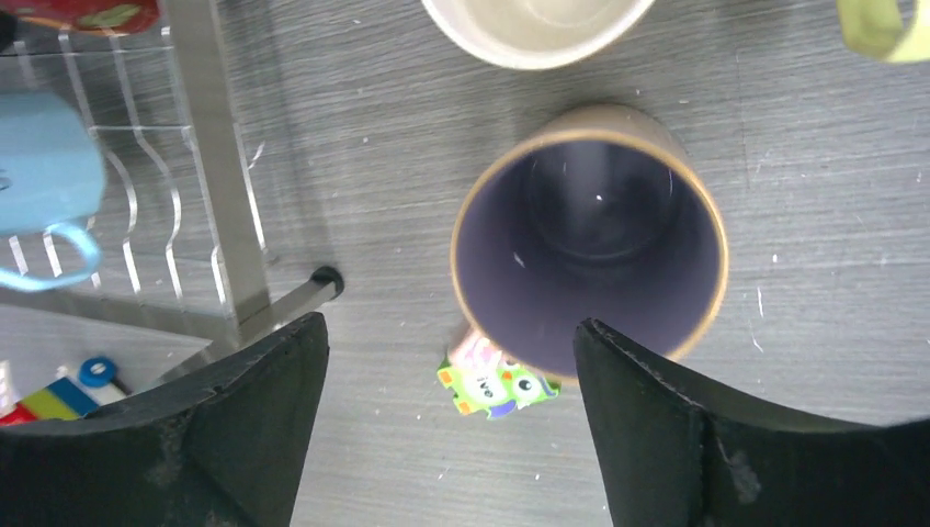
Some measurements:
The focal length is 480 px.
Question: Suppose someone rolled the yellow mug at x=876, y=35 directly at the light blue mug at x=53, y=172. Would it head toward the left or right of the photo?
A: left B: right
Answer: A

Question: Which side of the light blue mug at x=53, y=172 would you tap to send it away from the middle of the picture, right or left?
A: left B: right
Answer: B

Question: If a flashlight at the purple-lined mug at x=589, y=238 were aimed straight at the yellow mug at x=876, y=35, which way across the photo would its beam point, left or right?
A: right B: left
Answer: A

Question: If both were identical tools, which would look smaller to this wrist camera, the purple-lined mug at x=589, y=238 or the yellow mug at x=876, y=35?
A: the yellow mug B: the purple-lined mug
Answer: B

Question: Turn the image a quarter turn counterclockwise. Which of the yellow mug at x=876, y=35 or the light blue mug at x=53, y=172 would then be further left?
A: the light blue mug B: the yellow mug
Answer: B

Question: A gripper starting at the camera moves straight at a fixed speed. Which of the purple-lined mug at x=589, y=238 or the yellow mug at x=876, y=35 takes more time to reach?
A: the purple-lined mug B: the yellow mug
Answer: A

